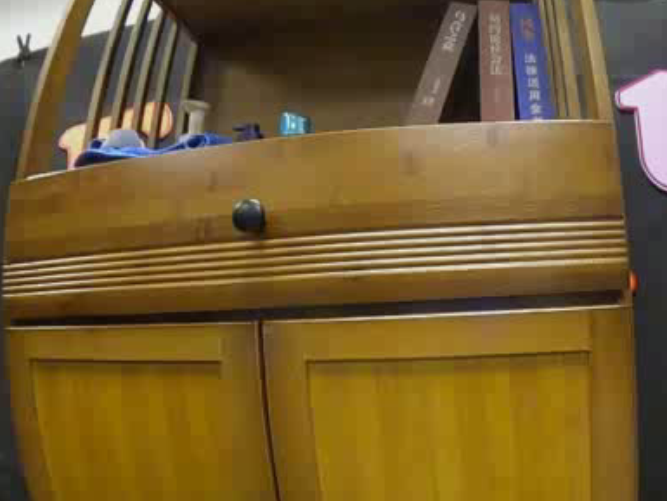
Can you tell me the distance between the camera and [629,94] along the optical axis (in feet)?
3.264

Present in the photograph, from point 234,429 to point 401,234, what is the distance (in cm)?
21.4

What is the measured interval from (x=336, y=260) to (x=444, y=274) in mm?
81

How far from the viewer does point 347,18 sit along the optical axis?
0.896m

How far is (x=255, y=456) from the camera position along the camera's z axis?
40.7 cm

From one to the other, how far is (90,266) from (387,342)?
27.4cm

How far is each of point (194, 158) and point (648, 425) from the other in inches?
36.10

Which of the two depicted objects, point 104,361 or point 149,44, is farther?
point 149,44

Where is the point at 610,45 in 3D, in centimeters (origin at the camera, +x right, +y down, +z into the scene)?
(57.9, -53.7, 104.8)

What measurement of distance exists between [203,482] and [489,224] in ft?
1.072

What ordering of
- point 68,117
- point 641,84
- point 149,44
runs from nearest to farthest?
point 149,44
point 641,84
point 68,117

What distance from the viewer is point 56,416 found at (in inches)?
17.68

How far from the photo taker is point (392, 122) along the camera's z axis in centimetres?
85.4

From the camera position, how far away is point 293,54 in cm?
92.3

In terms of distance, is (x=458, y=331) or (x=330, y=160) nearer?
(x=458, y=331)

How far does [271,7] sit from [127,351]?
0.698 m

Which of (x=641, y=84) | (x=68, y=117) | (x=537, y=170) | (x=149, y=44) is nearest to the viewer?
(x=537, y=170)

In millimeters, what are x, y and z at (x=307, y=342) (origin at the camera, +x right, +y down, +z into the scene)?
(-21, 76, 408)

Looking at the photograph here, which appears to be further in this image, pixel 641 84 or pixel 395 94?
pixel 641 84

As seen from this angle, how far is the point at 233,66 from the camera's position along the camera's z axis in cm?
94.8

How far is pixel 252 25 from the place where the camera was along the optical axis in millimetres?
918

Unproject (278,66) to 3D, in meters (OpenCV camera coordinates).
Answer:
(-0.112, -0.360, 0.925)

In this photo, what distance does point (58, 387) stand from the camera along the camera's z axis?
1.485 ft
